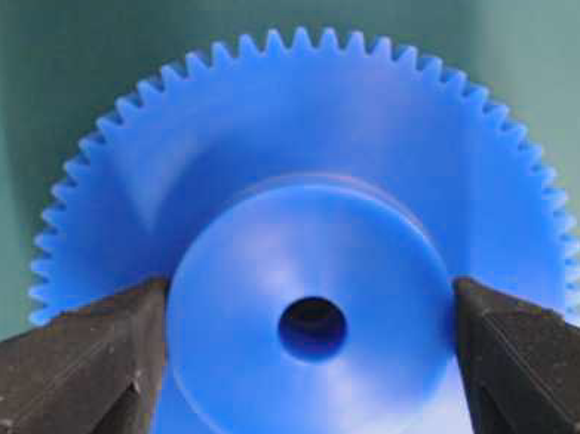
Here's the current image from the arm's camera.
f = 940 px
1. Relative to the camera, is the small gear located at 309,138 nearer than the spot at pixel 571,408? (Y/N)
N.
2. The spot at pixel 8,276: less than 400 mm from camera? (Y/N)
Y.
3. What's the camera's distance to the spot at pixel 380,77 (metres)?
Roughly 0.163 m.
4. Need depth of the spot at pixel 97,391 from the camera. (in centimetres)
Roughly 12.6 cm.
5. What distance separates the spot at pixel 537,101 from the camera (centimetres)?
Roughly 19.2 cm.
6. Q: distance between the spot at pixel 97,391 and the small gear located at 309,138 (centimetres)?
Roughly 6.1 cm.
